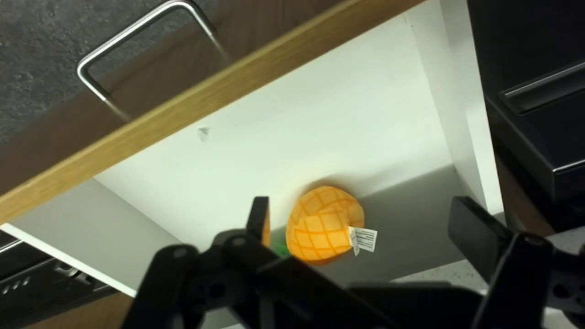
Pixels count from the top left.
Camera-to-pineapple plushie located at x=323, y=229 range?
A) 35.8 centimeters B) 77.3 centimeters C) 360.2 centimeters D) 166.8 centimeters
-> A) 35.8 centimeters
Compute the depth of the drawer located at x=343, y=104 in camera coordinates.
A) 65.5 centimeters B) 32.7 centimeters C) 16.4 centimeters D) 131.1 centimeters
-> B) 32.7 centimeters
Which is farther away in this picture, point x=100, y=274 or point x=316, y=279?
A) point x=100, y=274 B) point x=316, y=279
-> A) point x=100, y=274
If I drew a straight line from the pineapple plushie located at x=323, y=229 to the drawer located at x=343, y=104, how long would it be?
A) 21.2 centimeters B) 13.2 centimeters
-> B) 13.2 centimeters
